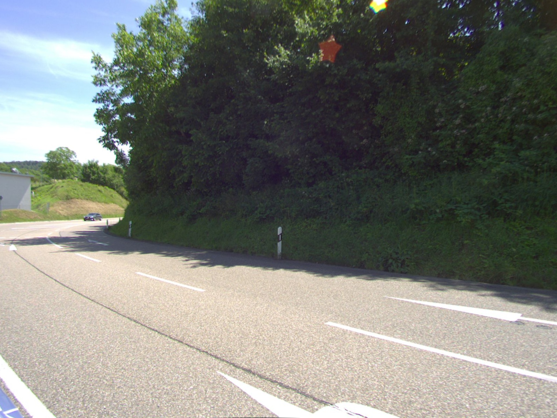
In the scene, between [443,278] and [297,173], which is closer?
[443,278]

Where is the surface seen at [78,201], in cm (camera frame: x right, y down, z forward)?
(-4108, -139, 6894)

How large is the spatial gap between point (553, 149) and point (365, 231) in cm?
519

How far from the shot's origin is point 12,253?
53.4 ft

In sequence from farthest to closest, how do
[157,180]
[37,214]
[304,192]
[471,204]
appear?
[37,214] → [157,180] → [304,192] → [471,204]

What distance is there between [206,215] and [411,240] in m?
10.7

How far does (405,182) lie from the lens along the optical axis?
1259 cm

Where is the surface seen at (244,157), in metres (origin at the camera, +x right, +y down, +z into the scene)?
(-1.84, -2.69, 18.68)

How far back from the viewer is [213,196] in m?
20.4

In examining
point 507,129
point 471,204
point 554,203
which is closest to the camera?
point 554,203

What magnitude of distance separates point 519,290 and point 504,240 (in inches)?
58.8

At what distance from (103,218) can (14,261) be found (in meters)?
68.8

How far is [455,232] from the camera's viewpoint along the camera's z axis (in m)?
9.56

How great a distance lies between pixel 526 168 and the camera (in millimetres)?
9838

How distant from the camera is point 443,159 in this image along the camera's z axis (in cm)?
1174

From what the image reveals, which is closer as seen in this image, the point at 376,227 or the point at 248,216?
the point at 376,227

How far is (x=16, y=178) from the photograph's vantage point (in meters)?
55.9

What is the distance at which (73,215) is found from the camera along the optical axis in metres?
63.3

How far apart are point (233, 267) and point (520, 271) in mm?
7774

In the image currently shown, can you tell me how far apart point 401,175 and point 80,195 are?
3130 inches

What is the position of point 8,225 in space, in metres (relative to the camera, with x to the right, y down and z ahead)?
(-35.37, 2.11, 43.51)

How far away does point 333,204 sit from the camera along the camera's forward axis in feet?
41.6

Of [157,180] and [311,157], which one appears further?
[157,180]
